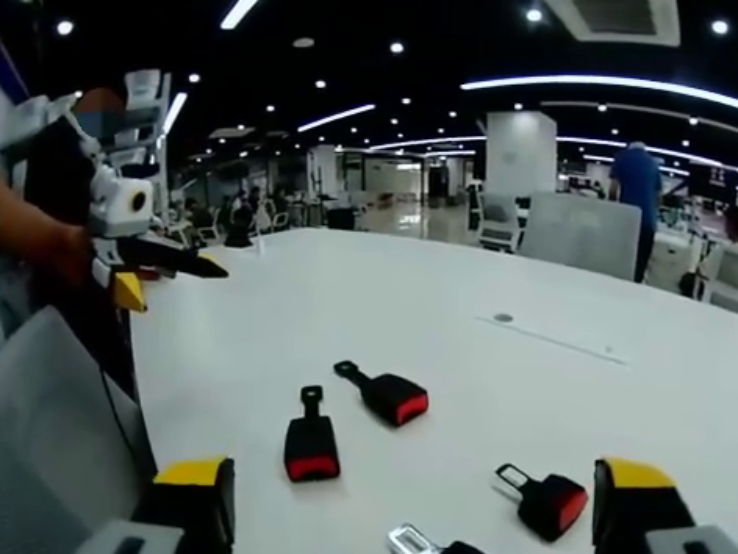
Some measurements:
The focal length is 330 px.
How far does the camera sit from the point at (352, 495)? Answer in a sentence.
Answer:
That's 238 millimeters.
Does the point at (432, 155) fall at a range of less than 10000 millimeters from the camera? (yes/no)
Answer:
yes
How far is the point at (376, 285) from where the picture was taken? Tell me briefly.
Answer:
807 millimeters, roughly.
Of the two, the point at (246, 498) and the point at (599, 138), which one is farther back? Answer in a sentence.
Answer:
The point at (599, 138) is further away.
